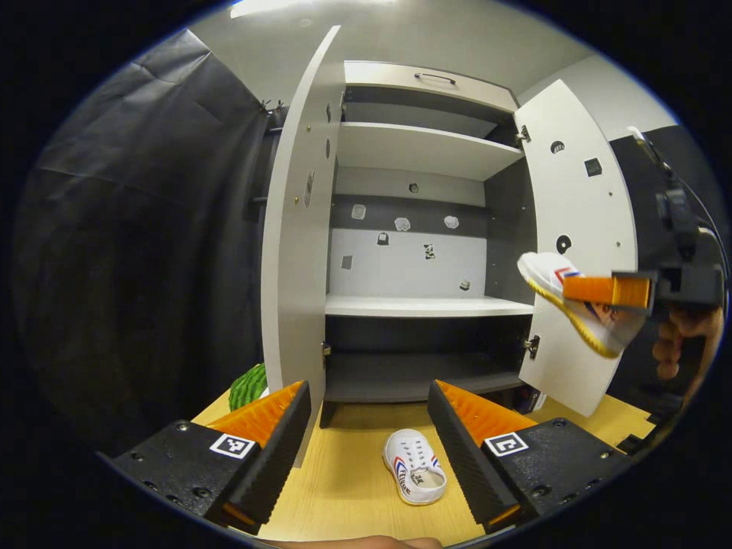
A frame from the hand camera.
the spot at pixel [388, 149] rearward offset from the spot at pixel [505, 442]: 54.2 centimetres
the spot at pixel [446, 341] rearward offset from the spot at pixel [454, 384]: 26.4 centimetres
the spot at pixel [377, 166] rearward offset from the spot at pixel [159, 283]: 23.1 centimetres
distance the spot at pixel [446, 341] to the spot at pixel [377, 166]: 68.5 centimetres
